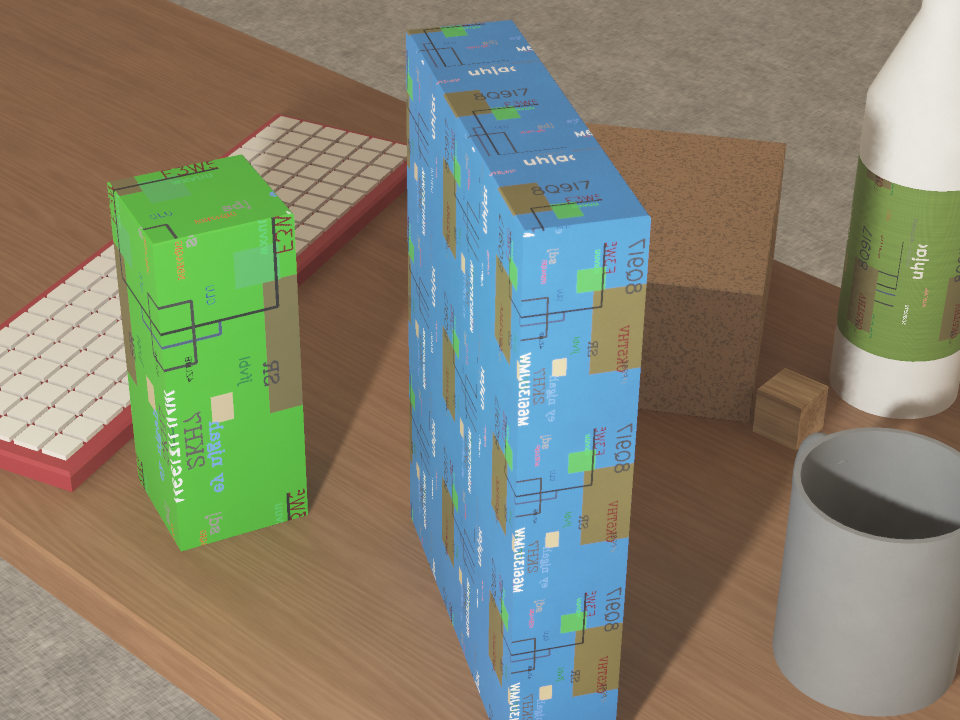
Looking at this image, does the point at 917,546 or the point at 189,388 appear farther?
the point at 189,388

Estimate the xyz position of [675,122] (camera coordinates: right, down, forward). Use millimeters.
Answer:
(322, -391, 3165)

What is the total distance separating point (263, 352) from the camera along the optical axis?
3.171 ft

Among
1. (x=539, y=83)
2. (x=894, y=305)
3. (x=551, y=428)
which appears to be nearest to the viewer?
(x=551, y=428)

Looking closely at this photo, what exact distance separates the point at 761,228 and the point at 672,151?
0.107 meters

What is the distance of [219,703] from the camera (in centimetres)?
93.8

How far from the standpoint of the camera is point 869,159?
105.4 cm

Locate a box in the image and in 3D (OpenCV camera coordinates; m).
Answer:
[521, 369], at (0.016, 0.004, 0.759)

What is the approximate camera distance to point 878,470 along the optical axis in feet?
3.080

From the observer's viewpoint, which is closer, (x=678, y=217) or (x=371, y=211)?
(x=678, y=217)

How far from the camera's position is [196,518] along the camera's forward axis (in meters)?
1.001

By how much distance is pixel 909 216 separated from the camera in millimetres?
1048

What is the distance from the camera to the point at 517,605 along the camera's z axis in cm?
82.6

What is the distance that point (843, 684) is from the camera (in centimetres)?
90.6

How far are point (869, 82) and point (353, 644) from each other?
100.09 inches

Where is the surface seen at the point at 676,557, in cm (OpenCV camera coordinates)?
(10.3, 10.4, 100.9)

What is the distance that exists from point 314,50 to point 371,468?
2.404 m

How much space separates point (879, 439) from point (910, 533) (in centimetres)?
5.6
